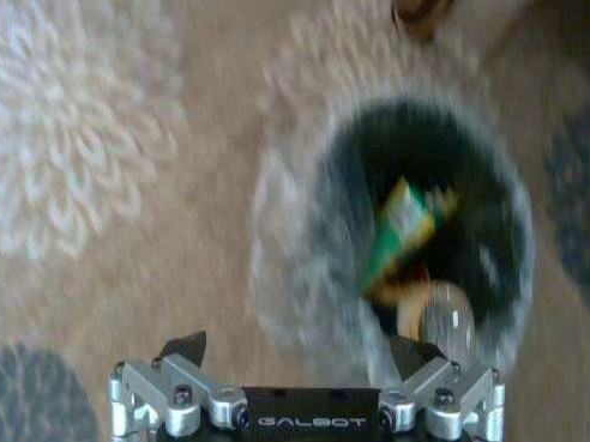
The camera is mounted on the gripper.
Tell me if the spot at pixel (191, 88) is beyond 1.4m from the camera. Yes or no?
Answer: no
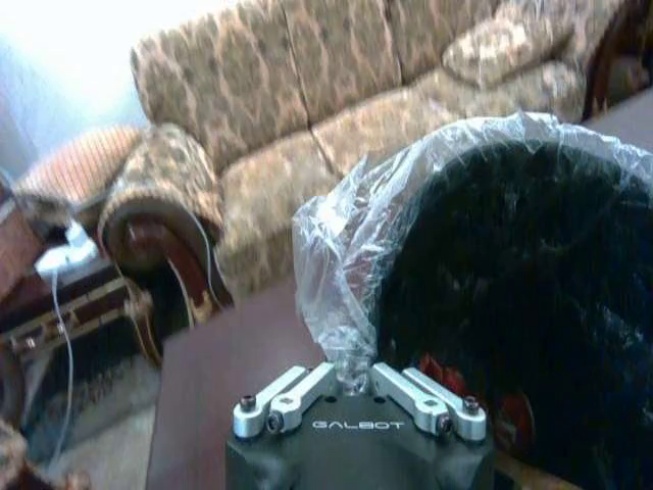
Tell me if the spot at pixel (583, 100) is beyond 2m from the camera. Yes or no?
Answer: no
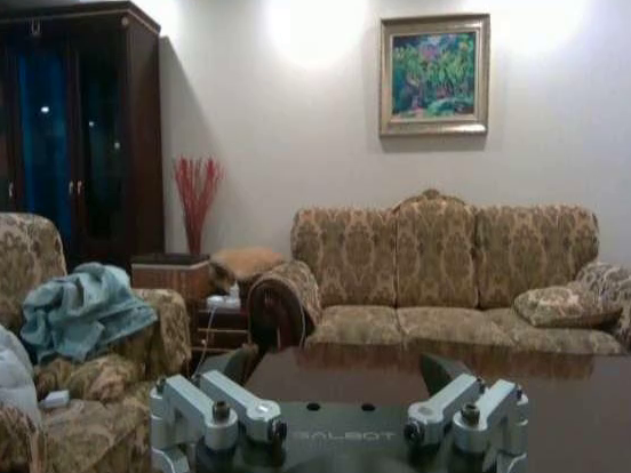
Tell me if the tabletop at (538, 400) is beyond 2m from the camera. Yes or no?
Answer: no
